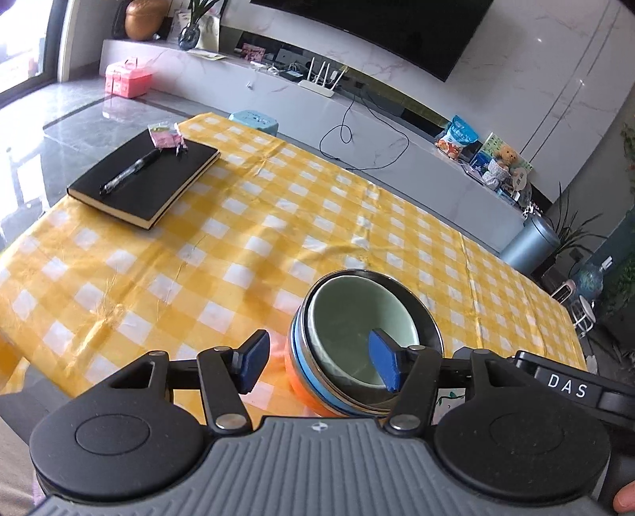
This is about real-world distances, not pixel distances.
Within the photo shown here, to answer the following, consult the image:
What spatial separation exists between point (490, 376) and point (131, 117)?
69.57 inches

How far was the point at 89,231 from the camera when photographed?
0.915 feet

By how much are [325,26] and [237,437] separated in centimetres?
193.7

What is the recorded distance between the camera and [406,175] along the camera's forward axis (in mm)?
1619

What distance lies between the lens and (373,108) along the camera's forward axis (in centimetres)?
158.1

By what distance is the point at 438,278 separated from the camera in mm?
492

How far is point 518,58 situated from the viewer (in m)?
1.143

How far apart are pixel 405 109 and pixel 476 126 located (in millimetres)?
470

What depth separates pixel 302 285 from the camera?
361 millimetres

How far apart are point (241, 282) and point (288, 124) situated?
148.6 cm

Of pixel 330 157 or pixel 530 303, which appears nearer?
pixel 530 303

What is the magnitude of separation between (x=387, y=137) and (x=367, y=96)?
363 mm

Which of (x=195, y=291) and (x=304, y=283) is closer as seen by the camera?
(x=195, y=291)

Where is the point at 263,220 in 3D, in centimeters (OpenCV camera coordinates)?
(-7.8, -6.3, 41.3)

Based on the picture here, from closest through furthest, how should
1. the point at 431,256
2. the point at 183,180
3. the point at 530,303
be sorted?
1. the point at 183,180
2. the point at 431,256
3. the point at 530,303

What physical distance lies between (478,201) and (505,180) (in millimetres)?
281

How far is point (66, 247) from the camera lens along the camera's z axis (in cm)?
25.1

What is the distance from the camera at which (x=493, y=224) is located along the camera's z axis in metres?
1.675

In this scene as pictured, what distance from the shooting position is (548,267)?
1735 millimetres

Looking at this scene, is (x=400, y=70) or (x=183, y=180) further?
(x=400, y=70)

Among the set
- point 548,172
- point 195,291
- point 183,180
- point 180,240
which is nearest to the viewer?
point 195,291

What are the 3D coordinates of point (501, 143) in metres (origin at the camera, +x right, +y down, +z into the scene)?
(1.178, -0.781, 1.528)

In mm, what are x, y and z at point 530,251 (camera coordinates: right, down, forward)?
(1301, -87, 1482)
